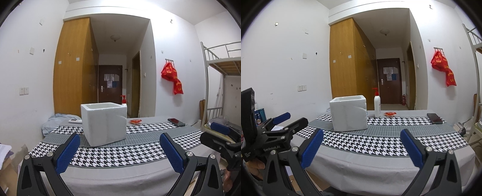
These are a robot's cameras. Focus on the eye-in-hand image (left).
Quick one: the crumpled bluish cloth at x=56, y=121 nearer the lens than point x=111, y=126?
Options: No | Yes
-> No
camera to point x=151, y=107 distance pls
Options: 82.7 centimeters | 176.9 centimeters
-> 176.9 centimeters
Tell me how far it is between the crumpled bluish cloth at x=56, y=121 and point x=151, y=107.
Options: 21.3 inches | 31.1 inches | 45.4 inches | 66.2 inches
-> 66.2 inches
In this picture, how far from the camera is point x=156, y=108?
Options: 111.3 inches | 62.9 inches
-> 62.9 inches
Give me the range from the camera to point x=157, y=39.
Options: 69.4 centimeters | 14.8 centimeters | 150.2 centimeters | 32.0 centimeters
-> 150.2 centimeters
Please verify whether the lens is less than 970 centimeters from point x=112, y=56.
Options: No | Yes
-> Yes
